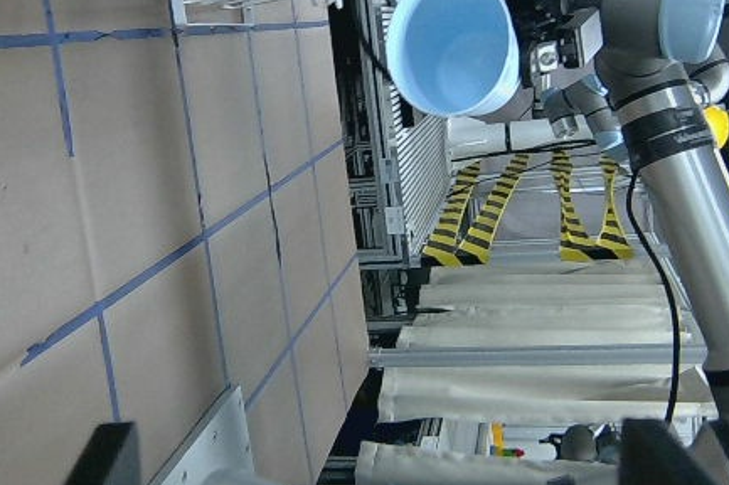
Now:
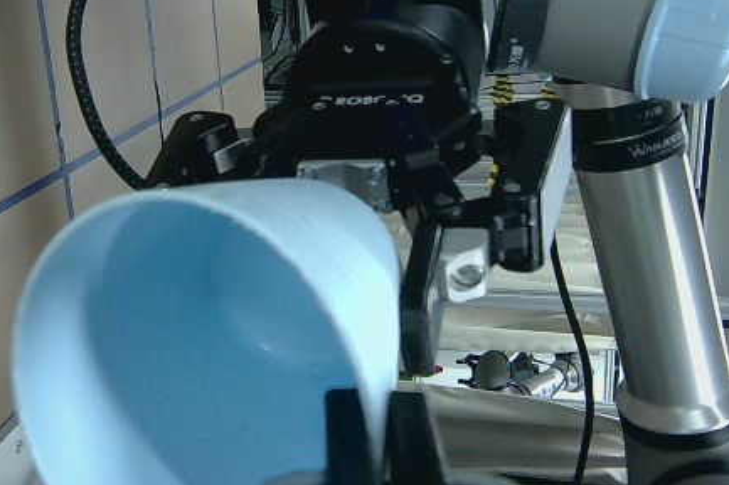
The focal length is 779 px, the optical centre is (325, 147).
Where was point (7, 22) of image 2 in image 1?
[163, 109]
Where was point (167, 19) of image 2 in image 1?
[271, 106]
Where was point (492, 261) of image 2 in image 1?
moved
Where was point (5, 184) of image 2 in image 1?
[166, 244]
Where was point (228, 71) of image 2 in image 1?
[318, 151]
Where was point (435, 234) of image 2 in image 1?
moved
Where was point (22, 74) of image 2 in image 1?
[174, 153]
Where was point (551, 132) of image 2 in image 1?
moved
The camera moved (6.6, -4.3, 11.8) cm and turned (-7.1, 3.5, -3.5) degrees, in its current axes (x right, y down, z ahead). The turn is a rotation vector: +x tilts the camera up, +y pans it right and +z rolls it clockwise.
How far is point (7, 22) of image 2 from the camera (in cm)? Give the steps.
In image 1: (163, 109)
Lens distortion: small
Corrected for the turn = (163, 109) rotated by (7.1, -3.5, 3.5) degrees = (116, -2)
Disparity in x = 116 - 7 = 109 px
Pixels from centre = 116 - 325 = -209 px
Depth = (focal length * move right - pixels from centre * move ahead) / disparity = (779 * 6.6 - (-209) * 11.8) / 109 = (5141.4 - (-2466.2)) / 109 = 7607.6 / 109 = 69.8 cm
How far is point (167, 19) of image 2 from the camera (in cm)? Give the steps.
In image 1: (271, 106)
Lens distortion: small
Corrected for the turn = (271, 106) rotated by (7.1, -3.5, 3.5) degrees = (227, 3)
Disparity in x = 227 - 167 = 60 px
Pixels from centre = 227 - 325 = -98 px
Depth = (focal length * move right - pixels from centre * move ahead) / disparity = (779 * 6.6 - (-98) * 11.8) / 60 = (5141.4 - (-1156.4)) / 60 = 6297.8 / 60 = 105.0 cm
